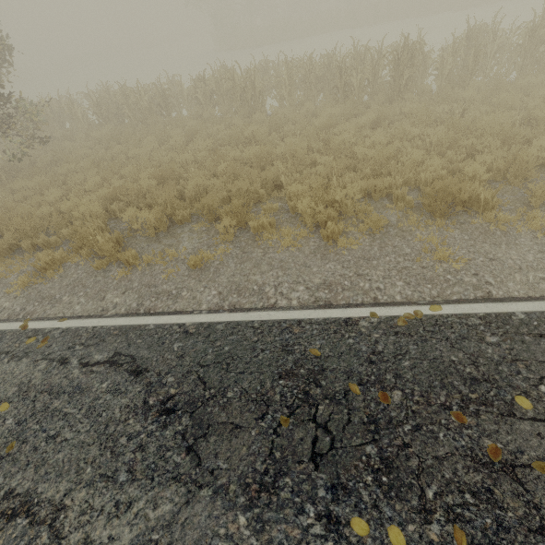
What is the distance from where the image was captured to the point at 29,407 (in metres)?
3.78

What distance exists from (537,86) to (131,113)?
15449 millimetres

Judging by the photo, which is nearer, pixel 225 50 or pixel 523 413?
pixel 523 413

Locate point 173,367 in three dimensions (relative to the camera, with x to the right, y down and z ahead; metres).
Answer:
(-1.31, 1.26, 3.88)

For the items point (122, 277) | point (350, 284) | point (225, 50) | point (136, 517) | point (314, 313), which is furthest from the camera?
point (225, 50)

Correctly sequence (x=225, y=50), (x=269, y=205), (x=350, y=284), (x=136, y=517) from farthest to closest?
(x=225, y=50)
(x=269, y=205)
(x=350, y=284)
(x=136, y=517)

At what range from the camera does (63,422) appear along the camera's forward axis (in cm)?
353

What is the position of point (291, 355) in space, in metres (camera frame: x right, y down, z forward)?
(0.25, 1.06, 3.72)

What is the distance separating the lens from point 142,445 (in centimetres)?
317

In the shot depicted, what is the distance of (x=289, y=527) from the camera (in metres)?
2.46

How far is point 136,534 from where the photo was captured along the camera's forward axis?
8.50 feet

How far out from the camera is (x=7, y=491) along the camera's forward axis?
3.04 metres

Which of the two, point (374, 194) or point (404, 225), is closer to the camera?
point (404, 225)

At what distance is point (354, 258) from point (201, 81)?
1272 centimetres

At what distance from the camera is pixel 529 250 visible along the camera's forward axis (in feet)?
15.1

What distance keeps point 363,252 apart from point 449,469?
336cm

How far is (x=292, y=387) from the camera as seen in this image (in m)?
3.39

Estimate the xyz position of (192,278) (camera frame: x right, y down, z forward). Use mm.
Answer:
(-1496, 111, 5496)

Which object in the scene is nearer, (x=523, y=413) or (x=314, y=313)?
(x=523, y=413)

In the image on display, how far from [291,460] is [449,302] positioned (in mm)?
2857

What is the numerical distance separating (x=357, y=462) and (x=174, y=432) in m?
1.93

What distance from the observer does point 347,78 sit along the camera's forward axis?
34.7 feet
